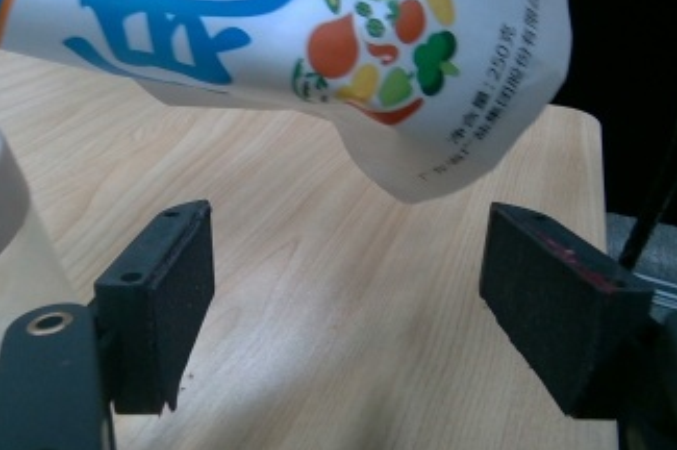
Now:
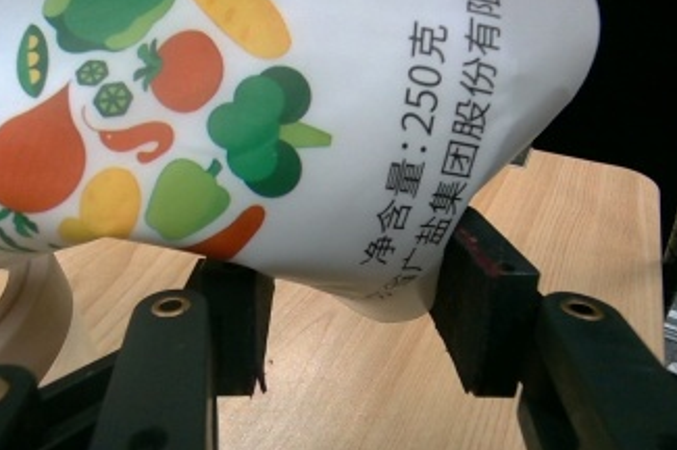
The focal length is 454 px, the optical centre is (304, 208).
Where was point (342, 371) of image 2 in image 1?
[310, 288]
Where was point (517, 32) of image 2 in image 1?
moved
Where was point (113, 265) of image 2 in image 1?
[70, 210]
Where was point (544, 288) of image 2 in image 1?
hidden
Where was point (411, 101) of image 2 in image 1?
moved
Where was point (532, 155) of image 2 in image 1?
hidden
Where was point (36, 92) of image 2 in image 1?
moved
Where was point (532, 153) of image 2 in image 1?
hidden
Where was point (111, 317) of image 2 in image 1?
[71, 256]
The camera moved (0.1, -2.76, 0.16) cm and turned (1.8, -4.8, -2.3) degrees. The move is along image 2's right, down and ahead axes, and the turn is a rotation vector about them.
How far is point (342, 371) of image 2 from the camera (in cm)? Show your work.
Match in image 1: (310, 288)
Lens distortion: small
Corrected for the turn = (310, 288) rotated by (-1.8, 4.8, 2.3) degrees = (345, 304)
Parallax in y = 304 - 371 = -67 px
Pixels from centre = 304 - 208 = 96 px
Depth = (focal length * move down - pixels from centre * move ahead) / parallax = (454 * (-2.76) - 96 * 0.16) / (-67) = (-1253.04 - 15.36) / (-67) = -1268.4 / (-67) = 18.9 cm
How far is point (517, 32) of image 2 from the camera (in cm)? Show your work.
Match in image 1: it moved, so can't triangulate
Depth: about 6.4 cm
